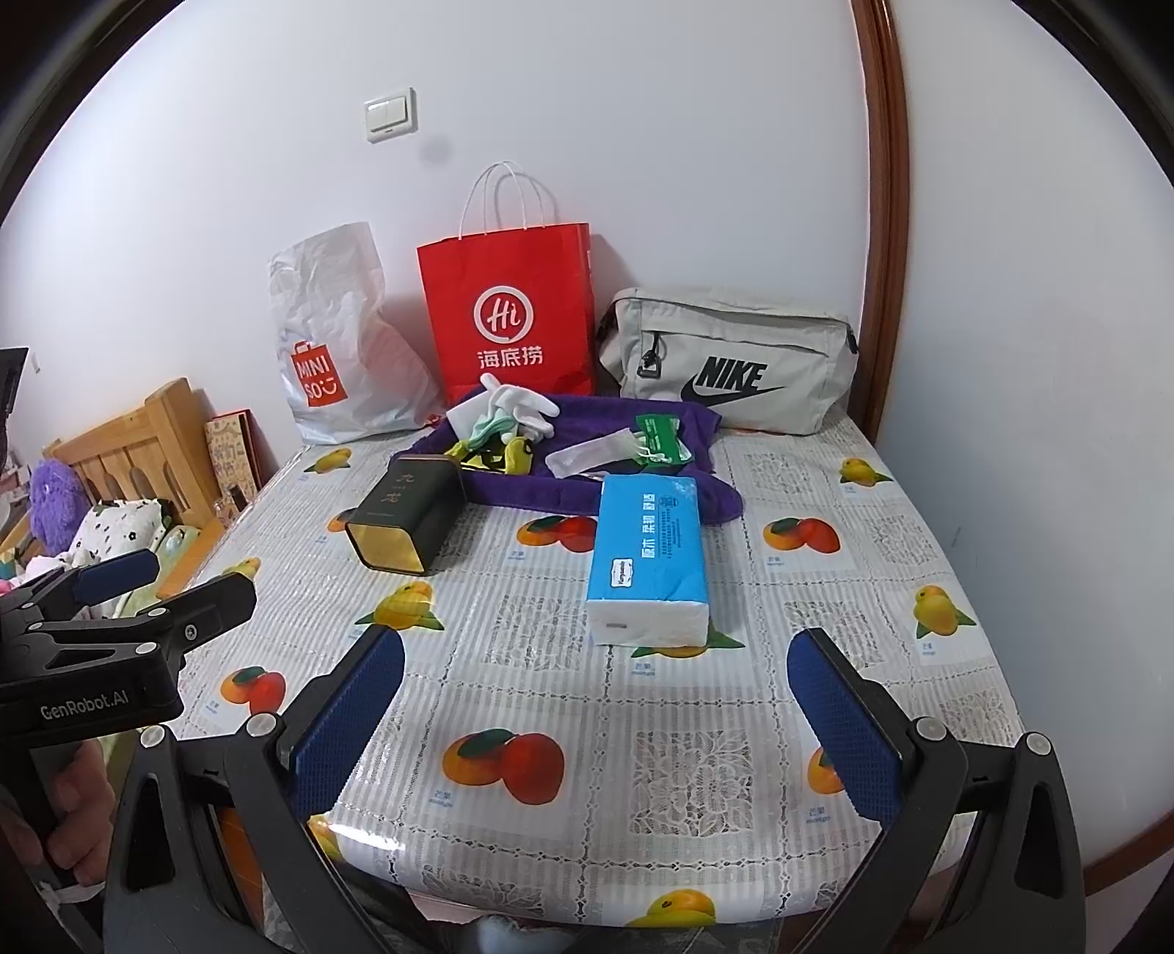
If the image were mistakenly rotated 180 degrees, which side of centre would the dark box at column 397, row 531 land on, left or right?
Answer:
Right.
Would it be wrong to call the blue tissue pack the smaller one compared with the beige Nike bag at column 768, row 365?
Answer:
No.
